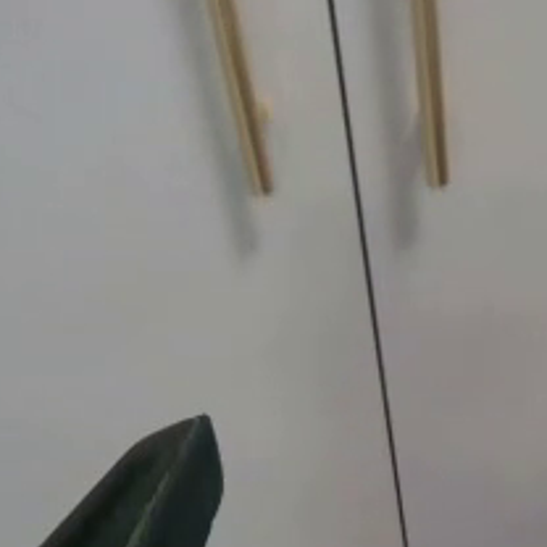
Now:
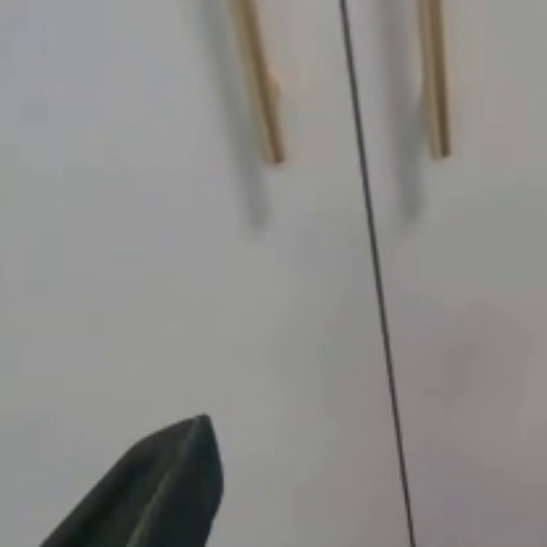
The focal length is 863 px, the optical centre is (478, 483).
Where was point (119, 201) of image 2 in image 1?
[100, 227]
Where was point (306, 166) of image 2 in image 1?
[295, 197]
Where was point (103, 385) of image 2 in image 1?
[87, 413]
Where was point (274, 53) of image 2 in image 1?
[262, 75]
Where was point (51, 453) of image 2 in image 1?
[33, 482]
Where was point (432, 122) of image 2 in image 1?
[429, 147]
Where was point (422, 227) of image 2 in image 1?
[418, 253]
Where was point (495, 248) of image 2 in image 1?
[495, 274]
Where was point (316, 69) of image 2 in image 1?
[307, 91]
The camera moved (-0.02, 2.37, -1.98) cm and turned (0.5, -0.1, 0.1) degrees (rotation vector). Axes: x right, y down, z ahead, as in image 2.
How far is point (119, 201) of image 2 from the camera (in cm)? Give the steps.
In image 1: (100, 227)
Lens distortion: small
With the camera's turn undone = (100, 227) rotated by (-0.5, 0.1, -0.1) degrees = (102, 236)
Shift in y = 236 − 201 = 35 px
Pixels from centre = 236 − 483 = -247 px
Depth = (focal length × move down − pixels from centre × move ahead) ÷ shift = (863 × 2.37 − (-247) × (-1.98)) ÷ 35 = (2045.31 − 489.06) ÷ 35 = 1556.25 ÷ 35 = 44.5 cm
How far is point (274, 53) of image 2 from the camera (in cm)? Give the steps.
In image 1: (262, 75)
Lens distortion: small
With the camera's turn undone = (262, 75) rotated by (-0.5, 0.1, -0.1) degrees = (264, 85)
Shift in y = 85 − 53 = 32 px
Pixels from centre = 85 − 483 = -398 px
Depth = (focal length × move down − pixels from centre × move ahead) ÷ shift = (863 × 2.37 − (-398) × (-1.98)) ÷ 32 = (2045.31 − 788.04) ÷ 32 = 1257.27 ÷ 32 = 39.3 cm
